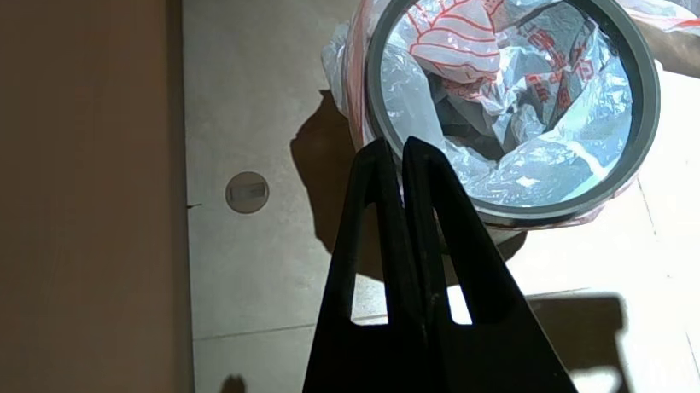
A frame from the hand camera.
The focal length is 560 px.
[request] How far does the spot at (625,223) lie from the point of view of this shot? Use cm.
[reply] The spot at (625,223) has a depth from the camera of 72.5 cm.
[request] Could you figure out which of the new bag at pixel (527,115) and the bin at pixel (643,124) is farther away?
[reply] Of the pair the new bag at pixel (527,115) and the bin at pixel (643,124), the one farther out is the new bag.
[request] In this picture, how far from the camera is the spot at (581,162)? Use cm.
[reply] The range from the camera to the spot at (581,162) is 50.9 cm.
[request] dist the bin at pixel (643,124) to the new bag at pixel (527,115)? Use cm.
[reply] As the crow flies, the bin at pixel (643,124) to the new bag at pixel (527,115) is 11.9 cm.
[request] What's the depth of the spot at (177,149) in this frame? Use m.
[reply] The spot at (177,149) appears at a camera distance of 0.744 m.
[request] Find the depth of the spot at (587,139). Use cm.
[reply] In this image, the depth of the spot at (587,139) is roughly 51.9 cm.
